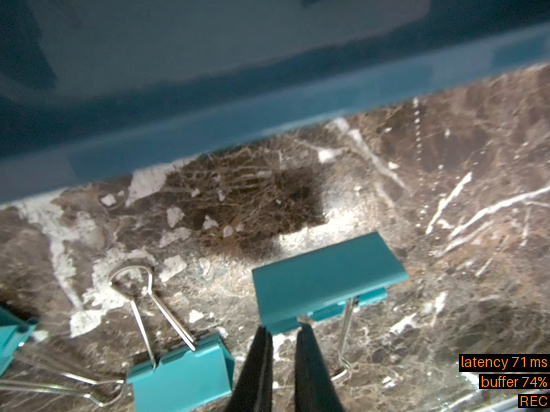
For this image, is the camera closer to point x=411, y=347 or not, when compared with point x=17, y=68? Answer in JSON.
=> {"result": false}
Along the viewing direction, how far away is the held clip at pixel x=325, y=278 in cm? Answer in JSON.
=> {"result_cm": 9}
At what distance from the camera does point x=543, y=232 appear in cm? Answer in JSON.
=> {"result_cm": 14}
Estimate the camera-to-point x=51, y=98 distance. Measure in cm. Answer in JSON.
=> {"result_cm": 8}
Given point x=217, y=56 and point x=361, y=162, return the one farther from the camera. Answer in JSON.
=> {"result": "point x=361, y=162"}
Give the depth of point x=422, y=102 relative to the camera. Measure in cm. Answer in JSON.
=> {"result_cm": 10}
